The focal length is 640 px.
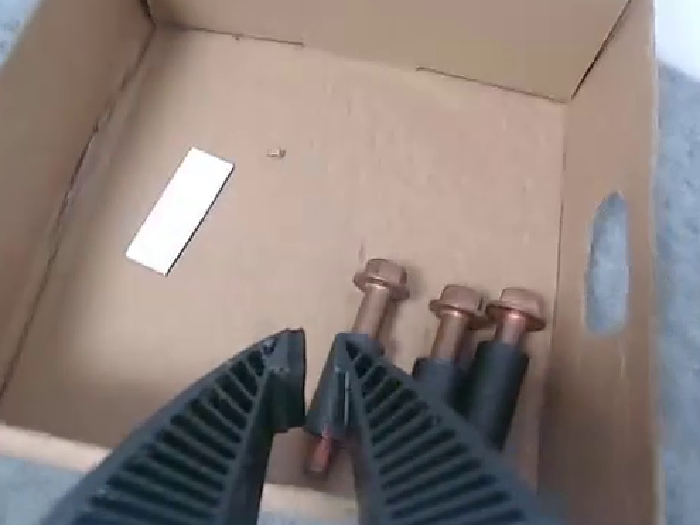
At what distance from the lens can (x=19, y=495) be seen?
0.674 feet

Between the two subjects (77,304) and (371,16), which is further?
(371,16)

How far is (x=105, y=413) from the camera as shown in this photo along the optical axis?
214 millimetres

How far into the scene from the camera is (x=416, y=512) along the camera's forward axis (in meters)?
0.087

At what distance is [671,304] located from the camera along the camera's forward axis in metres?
0.245

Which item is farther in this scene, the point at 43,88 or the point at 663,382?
the point at 663,382

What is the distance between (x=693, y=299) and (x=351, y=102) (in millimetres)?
157

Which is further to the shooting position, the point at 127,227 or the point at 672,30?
the point at 672,30

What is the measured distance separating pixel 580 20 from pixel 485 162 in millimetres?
63

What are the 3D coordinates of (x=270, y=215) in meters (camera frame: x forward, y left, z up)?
(0.244, 0.030, 0.018)

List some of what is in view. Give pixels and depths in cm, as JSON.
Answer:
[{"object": "copper bolt", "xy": [378, 293], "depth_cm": 22.5}, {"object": "box floor", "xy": [316, 145], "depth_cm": 25.7}, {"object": "white label", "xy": [180, 210], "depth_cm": 24.0}]

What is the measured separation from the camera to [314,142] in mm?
258

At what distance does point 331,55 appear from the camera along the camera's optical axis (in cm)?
27.4

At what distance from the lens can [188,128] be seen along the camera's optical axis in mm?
255

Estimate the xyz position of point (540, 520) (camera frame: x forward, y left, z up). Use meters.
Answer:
(0.083, -0.025, -0.033)

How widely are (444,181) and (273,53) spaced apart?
0.093 meters

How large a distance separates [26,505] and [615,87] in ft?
0.793

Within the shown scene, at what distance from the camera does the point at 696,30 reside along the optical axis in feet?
0.899
